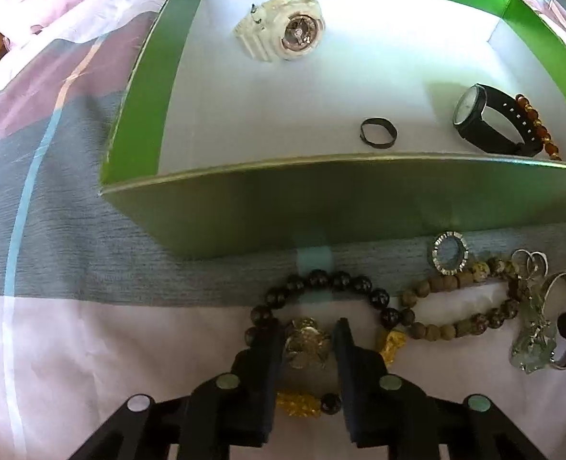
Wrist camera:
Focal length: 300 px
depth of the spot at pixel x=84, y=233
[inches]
Around 5.7 in.
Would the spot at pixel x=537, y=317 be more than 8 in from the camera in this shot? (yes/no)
No
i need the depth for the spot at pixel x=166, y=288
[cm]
It's 13.2 cm away.
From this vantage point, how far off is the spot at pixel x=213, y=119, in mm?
Roughly 166 mm from the viewpoint.
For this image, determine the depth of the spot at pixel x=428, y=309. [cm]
About 12.4 cm from the camera.
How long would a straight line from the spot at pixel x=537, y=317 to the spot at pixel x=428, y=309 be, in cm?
Roughly 7.1 cm.
